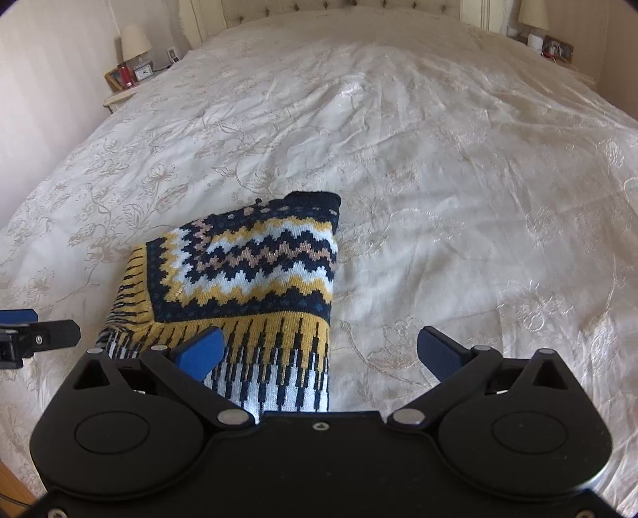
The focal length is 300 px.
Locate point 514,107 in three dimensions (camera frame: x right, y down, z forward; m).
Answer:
(0.360, -0.291, 0.414)

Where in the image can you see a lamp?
[135, 40]

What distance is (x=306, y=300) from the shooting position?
0.225 meters

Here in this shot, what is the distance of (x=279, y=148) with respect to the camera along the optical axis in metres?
0.411

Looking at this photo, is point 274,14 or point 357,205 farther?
point 274,14

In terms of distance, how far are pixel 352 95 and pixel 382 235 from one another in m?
0.376

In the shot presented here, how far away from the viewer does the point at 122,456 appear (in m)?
0.037

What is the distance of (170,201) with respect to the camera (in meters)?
0.369

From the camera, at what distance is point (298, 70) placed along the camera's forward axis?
0.676 metres

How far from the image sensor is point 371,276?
0.863 ft

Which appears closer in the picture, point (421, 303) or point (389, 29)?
point (421, 303)

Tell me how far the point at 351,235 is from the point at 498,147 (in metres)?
0.256

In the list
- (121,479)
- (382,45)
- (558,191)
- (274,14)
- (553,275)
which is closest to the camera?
(121,479)

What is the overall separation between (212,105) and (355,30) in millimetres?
778

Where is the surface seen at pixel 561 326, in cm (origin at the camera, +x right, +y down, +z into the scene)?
(20.6, 5.5, 19.1)

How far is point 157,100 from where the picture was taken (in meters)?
0.693

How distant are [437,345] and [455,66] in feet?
2.800

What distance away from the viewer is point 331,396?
20.4cm
